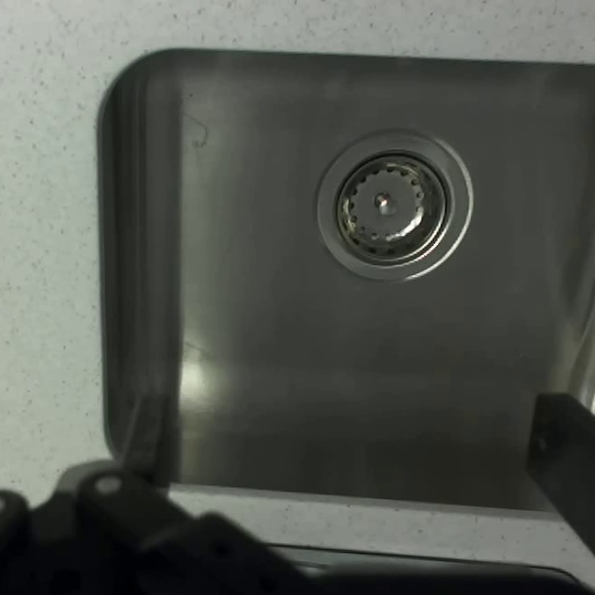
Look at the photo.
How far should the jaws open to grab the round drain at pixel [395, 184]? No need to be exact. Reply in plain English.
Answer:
Somewhere near 12 centimeters.
